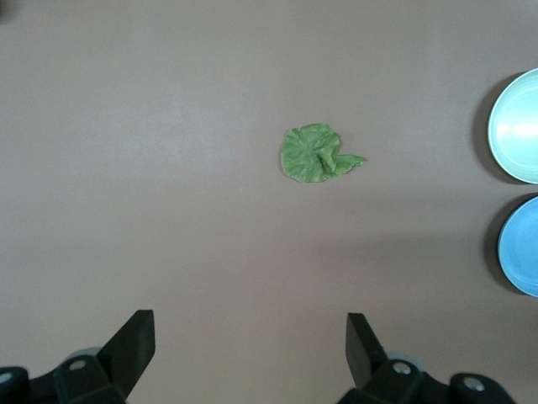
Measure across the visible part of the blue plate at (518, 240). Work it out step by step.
Physical size ≈ 15.2 cm
Edge pixels: (518, 208), (518, 288)
Size in pixels = 288 - 208 = 80 px
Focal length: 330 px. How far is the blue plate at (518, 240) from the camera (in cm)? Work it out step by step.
Distance from the camera = focal length × physical size / size in pixels = 330 × 15.2 / 80 = 62.7 cm
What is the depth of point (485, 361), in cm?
65.4
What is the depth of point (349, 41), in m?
0.579
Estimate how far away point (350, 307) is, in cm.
64.8
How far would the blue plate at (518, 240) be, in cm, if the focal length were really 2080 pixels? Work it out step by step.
Distance from the camera = focal length × physical size / size in pixels = 2080 × 15.2 / 80 = 395.2 cm
